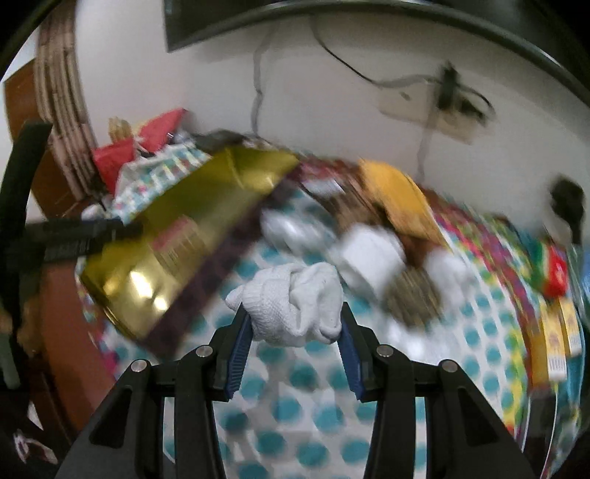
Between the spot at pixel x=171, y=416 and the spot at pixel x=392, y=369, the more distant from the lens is the spot at pixel x=171, y=416.
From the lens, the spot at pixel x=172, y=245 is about 236 millimeters away.
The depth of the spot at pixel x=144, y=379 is 56 millimeters.
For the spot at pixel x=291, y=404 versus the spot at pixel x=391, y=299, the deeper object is the spot at pixel x=391, y=299.
